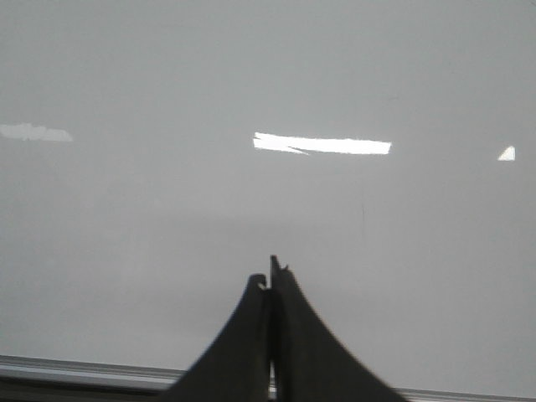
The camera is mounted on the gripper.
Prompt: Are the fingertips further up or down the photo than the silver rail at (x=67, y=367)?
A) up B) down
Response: A) up

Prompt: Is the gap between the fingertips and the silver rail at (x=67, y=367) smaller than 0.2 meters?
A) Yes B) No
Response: B) No

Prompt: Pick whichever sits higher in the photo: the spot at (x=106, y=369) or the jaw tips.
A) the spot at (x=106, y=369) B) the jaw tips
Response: B) the jaw tips

